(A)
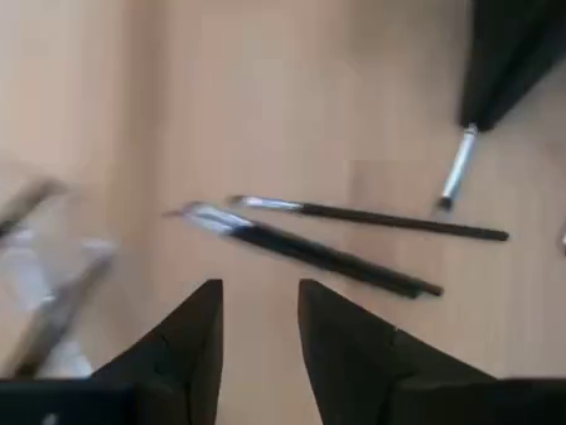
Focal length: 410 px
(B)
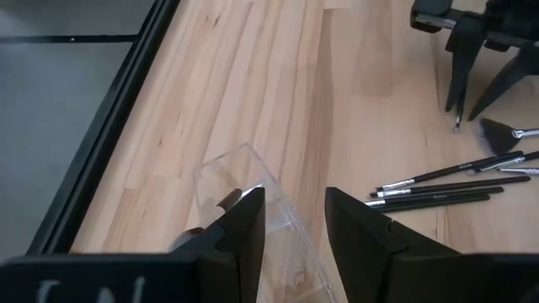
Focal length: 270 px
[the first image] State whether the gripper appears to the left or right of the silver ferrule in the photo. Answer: left
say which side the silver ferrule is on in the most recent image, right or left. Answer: right
